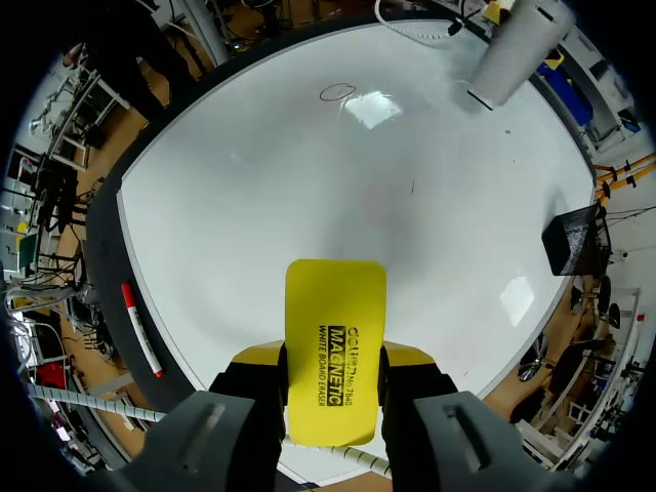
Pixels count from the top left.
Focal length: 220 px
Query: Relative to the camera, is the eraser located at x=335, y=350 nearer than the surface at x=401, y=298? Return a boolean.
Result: true
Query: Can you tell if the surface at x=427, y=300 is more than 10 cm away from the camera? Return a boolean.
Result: true
